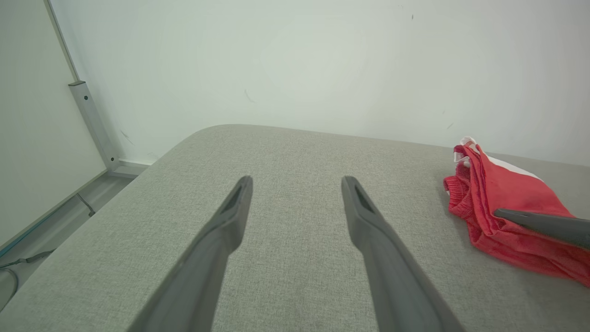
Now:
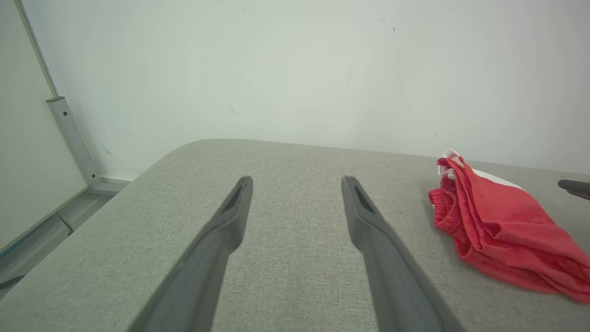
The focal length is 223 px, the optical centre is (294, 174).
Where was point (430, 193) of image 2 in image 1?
[445, 180]
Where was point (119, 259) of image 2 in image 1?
[148, 231]
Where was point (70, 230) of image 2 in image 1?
[90, 211]
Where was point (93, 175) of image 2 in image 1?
[112, 158]
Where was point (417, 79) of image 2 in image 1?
[435, 67]
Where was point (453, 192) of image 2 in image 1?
[468, 180]
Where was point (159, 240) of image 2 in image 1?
[184, 216]
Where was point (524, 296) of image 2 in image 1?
[534, 279]
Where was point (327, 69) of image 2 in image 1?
[343, 56]
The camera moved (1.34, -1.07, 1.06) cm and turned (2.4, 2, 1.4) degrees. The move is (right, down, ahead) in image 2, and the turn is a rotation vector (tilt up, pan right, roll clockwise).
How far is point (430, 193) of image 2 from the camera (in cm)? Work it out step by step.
Match in image 1: (445, 180)
Lens distortion: small
With the camera's turn undone = (445, 180) rotated by (-2.4, -2, -1.4) degrees = (434, 186)
Disparity in y = 186 - 193 = -7 px, too small to triangulate
Depth ≈ 29.9 cm
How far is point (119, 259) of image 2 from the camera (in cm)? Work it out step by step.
Match in image 1: (148, 231)
Lens distortion: too large to triangulate
Depth ≈ 22.9 cm
